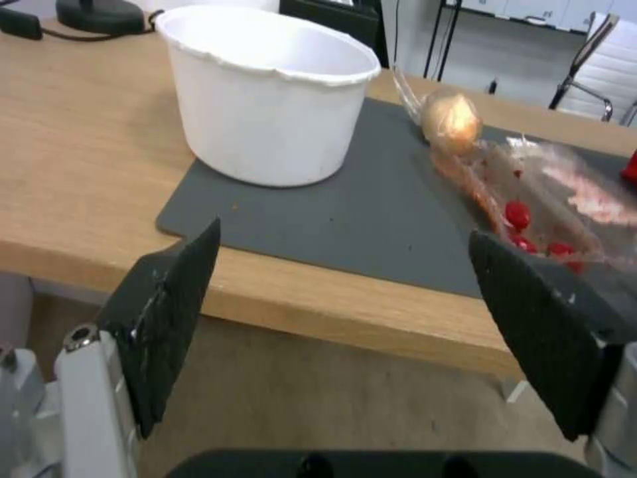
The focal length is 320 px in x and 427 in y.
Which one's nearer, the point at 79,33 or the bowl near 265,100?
the bowl near 265,100
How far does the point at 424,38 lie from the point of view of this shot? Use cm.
280.5 centimetres
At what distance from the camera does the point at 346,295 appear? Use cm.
25.2 centimetres
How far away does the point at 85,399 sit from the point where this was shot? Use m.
0.064 metres
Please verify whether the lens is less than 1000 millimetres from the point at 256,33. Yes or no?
yes
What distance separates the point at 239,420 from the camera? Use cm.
96.5 centimetres
